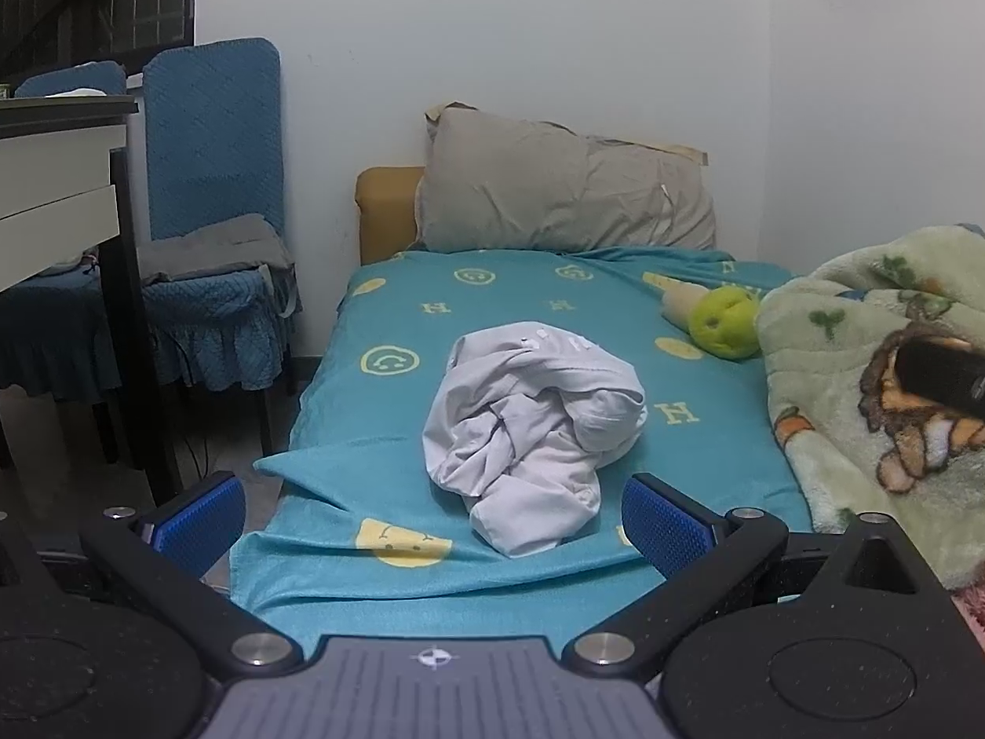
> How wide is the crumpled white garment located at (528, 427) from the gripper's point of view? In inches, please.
about 6 inches
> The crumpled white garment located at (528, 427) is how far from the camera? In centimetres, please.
about 44 centimetres
